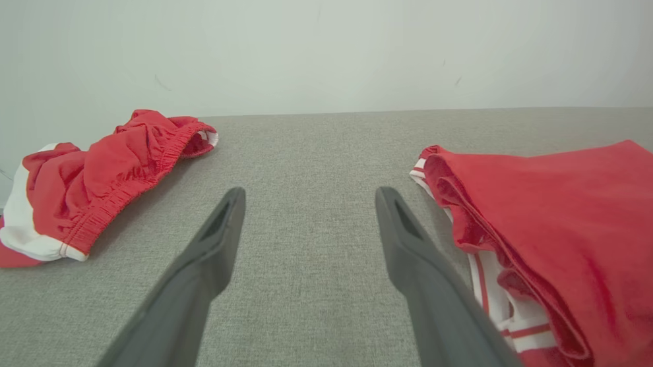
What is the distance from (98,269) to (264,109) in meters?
0.47

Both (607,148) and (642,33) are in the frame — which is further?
(642,33)

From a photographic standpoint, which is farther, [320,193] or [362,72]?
[362,72]

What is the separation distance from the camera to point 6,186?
0.71 meters

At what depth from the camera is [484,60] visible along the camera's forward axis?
2.013ft

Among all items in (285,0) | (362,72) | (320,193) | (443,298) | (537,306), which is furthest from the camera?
(362,72)

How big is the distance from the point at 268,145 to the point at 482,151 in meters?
0.23

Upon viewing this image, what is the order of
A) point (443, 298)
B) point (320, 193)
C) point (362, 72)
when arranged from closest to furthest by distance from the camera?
point (443, 298) → point (320, 193) → point (362, 72)

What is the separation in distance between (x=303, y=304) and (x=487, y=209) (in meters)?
0.14

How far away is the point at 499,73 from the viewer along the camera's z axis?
24.66 inches

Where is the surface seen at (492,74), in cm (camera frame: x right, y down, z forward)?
(31.4, -20.9, 62.7)

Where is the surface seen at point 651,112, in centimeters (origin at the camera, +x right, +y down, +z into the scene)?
(47.3, -10.3, 47.5)

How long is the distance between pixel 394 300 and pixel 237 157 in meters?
0.23

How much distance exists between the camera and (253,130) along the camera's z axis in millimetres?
422

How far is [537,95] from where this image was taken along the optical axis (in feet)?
2.14

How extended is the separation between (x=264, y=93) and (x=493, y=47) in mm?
434

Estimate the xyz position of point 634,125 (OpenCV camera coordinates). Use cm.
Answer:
(39.5, -7.5, 42.0)

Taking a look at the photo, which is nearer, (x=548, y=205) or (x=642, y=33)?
(x=548, y=205)

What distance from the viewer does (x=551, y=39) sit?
1.967 ft

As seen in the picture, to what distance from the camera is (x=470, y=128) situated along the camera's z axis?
1.348ft

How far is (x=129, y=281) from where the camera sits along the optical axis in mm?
220

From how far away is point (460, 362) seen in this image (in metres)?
0.06

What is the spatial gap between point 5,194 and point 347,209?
927mm
